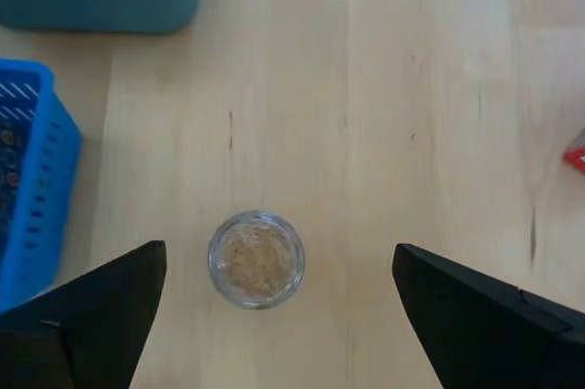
required lateral move for the blue tray @ (35, 214):
left
tool tip to the blue tray @ (35, 214) along axis:
48 millimetres
